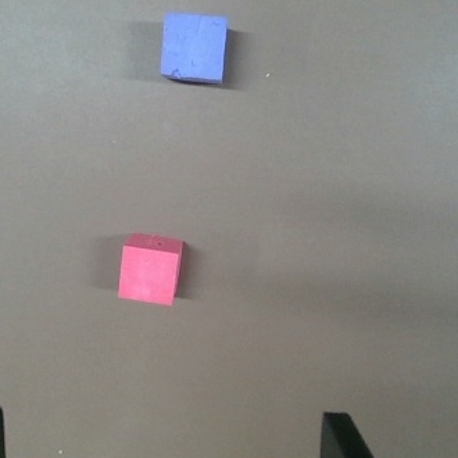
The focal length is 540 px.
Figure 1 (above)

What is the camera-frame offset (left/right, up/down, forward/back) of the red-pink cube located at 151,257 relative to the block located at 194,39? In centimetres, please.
Left by 4.6 cm, down by 21.4 cm and forward by 5.4 cm.
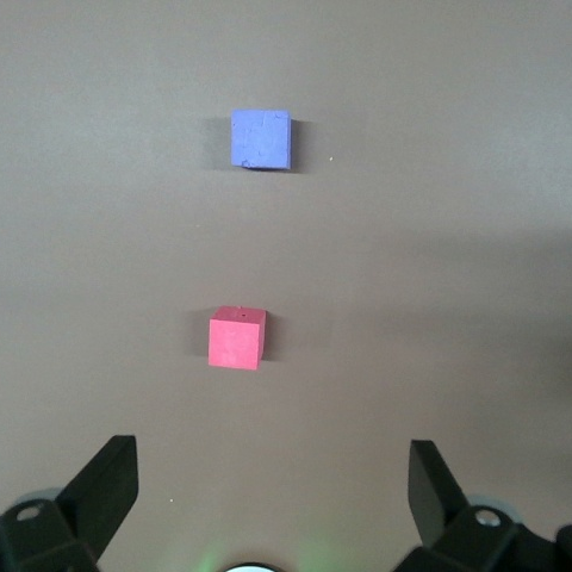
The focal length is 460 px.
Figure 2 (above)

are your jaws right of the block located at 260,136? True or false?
True.
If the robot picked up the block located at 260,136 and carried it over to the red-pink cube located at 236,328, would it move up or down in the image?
Down.
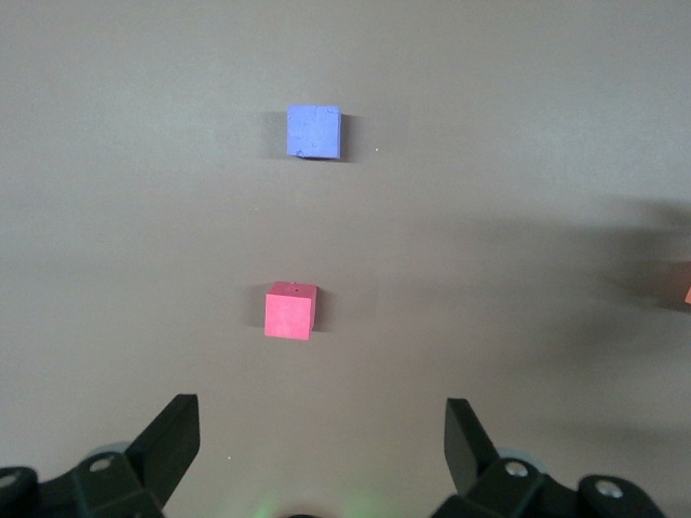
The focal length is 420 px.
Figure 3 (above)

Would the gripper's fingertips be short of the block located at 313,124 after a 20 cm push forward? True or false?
True.
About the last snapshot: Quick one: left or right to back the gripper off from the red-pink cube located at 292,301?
Right.
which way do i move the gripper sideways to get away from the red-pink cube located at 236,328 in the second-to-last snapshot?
Right.
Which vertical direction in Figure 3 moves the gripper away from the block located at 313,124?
Down.
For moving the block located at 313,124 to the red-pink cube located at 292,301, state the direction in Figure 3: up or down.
Down.
